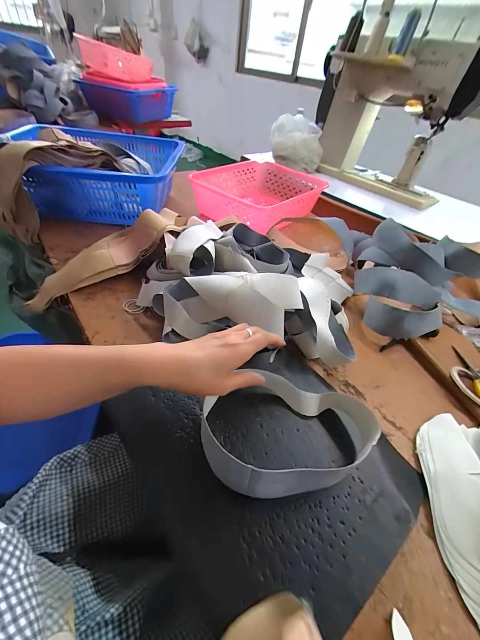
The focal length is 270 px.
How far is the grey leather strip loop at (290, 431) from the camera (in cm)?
36.9
